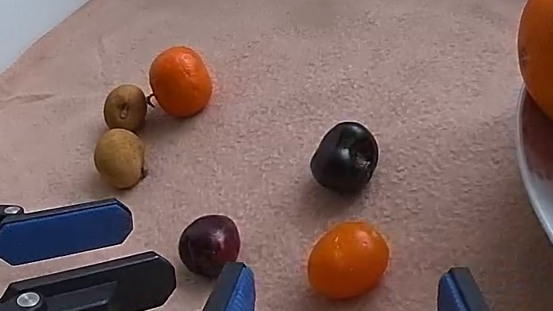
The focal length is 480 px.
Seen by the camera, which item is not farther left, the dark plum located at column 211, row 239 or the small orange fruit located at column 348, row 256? The small orange fruit.
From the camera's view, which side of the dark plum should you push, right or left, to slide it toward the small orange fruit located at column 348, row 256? Left.
